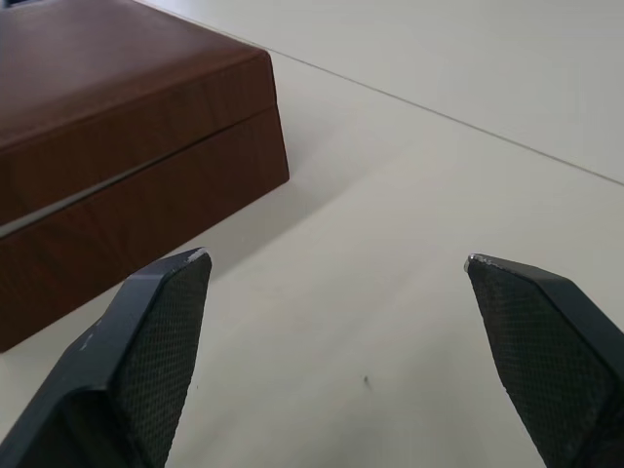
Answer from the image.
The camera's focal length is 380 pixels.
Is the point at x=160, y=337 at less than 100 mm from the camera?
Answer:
yes
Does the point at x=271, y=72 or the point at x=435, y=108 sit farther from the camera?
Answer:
the point at x=435, y=108
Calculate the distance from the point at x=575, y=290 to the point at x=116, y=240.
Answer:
about 179 mm
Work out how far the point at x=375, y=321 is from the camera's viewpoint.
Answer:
about 150 mm
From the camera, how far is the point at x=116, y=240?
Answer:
about 178 mm
